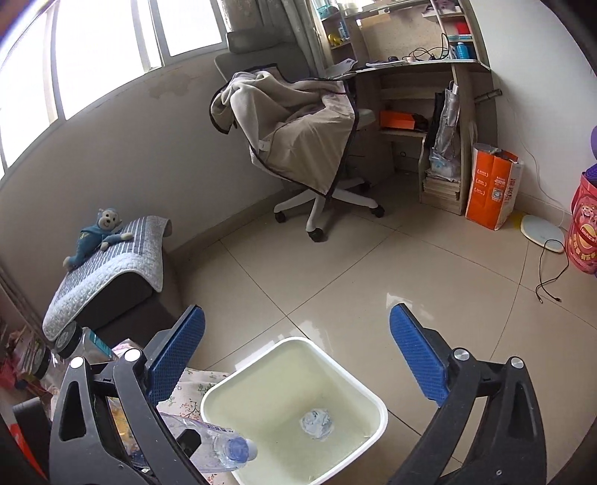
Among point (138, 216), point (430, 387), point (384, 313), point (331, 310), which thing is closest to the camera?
point (430, 387)

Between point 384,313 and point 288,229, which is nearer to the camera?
point 384,313

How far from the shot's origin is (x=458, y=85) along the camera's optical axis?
0.559m

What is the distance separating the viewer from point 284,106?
82.8 centimetres

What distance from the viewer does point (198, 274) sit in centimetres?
106.9

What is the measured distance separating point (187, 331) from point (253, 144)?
75.6cm

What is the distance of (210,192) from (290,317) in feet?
2.772

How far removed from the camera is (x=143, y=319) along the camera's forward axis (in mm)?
595

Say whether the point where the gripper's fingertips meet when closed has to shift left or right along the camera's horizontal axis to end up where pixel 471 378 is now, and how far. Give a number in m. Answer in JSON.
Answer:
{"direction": "right", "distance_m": 0.055}

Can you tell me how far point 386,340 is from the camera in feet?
1.885

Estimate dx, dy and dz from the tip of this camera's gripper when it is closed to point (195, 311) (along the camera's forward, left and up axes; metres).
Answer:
(-0.029, 0.051, 0.004)

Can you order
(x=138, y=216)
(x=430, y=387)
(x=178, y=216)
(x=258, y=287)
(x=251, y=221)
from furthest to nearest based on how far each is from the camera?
(x=251, y=221) → (x=178, y=216) → (x=138, y=216) → (x=258, y=287) → (x=430, y=387)

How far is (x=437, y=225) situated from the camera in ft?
2.936

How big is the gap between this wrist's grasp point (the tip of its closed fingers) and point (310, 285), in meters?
0.710

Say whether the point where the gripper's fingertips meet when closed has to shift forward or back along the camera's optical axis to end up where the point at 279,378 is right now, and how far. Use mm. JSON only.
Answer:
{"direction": "forward", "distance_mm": 231}

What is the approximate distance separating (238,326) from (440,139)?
107.4 centimetres

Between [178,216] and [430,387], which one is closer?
[430,387]

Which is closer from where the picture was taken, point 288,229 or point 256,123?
point 256,123

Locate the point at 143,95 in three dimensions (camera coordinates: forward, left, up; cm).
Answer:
(78.0, 78.9, 75.3)

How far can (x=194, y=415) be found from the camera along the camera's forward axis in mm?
276

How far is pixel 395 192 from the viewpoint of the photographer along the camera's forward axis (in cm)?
122.7

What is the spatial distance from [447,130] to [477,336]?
75.0 cm

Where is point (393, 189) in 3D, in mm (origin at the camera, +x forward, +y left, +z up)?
(1253, -557, 319)

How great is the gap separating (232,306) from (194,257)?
532 millimetres

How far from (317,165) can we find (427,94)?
2.701ft

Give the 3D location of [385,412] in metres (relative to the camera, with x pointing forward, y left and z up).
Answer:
(0.215, -0.107, -0.209)

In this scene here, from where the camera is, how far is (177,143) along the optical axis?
993 mm
